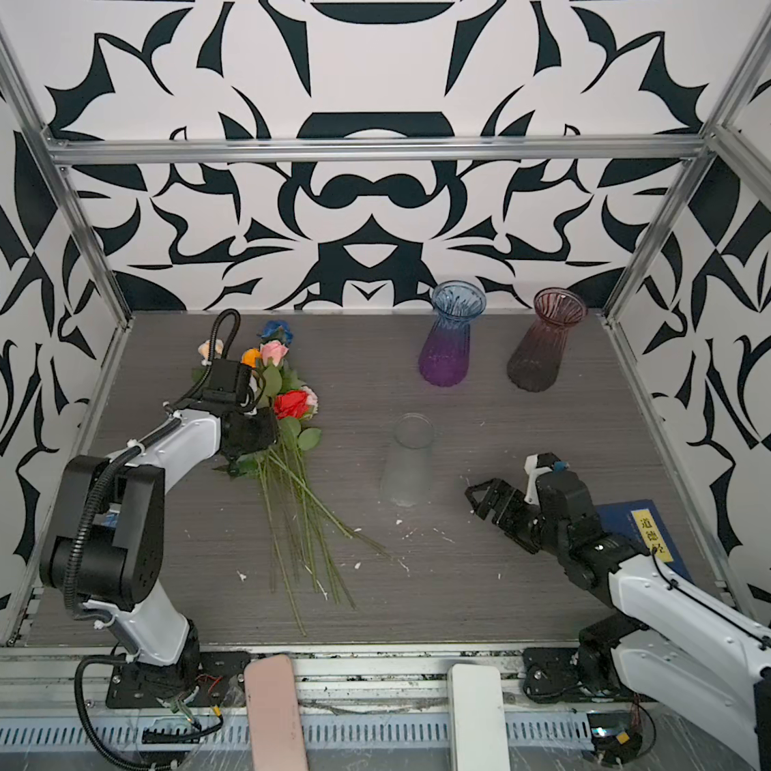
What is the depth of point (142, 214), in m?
1.087
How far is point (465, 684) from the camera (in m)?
0.704
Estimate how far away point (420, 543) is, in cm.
89.2
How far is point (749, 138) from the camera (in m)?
0.884
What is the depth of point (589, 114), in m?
0.930
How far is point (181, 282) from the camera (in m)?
1.216
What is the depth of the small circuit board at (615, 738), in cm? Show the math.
Opposite edges: (589, 738), (641, 738)
Physical size ≈ 6.9 cm
Size in the image = 641 - 589 = 52 px
Focal length ≈ 520 px
Depth = focal length · physical size / size in the image = 520 · 6.9 / 52 = 69.0 cm
